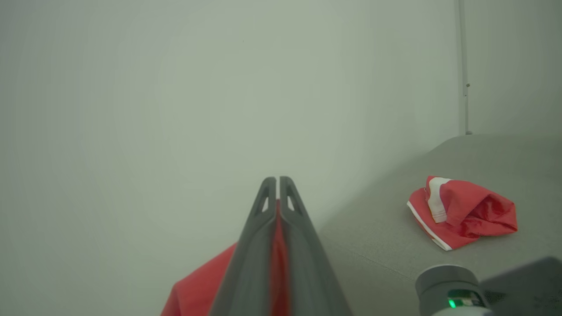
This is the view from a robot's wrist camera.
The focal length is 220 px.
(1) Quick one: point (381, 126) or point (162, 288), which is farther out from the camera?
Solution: Point (381, 126)
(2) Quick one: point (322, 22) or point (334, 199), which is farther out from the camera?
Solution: Point (334, 199)
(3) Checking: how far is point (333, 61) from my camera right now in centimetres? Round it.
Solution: Approx. 76 centimetres
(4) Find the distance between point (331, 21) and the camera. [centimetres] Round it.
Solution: Approx. 73 centimetres
